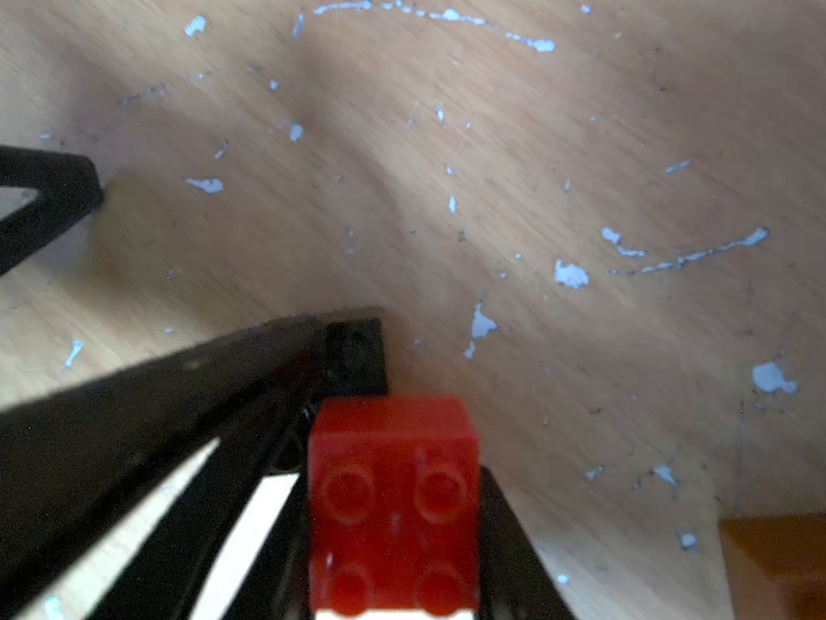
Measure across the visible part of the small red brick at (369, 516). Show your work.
True size ~ 3.0 cm
Edges: (310, 516), (479, 516)
Apparent size = 479 - 310 = 169 px
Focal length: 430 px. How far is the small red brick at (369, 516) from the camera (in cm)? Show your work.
Depth = focal length * true size / apparent size = 430 * 3.0 / 169 = 7.6 cm
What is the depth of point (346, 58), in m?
0.122
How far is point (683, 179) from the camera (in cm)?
10.6
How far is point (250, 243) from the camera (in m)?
0.126
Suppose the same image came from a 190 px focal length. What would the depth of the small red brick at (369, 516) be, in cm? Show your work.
Depth = focal length * true size / apparent size = 190 * 3.0 / 169 = 3.4 cm
